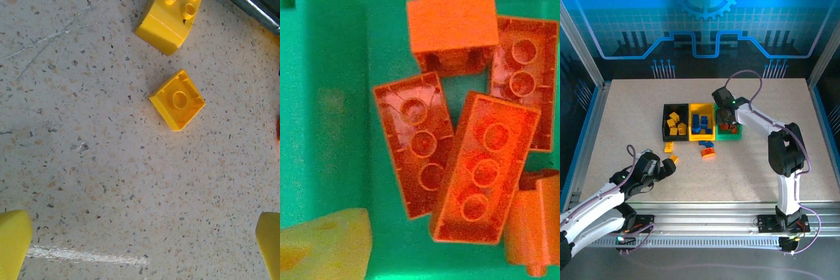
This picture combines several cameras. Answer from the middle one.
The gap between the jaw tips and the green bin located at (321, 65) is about 72 mm.
